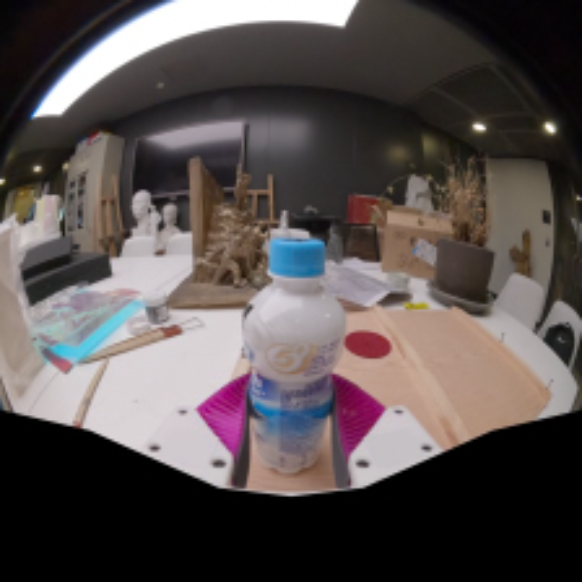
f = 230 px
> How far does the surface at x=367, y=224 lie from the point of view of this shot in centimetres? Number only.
196.5
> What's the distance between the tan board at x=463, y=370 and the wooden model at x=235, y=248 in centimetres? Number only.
58.0
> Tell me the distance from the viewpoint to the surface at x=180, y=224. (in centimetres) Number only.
235.7
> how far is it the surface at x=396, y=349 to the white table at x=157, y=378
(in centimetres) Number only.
40.8
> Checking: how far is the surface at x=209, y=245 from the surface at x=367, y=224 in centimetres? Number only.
169.9
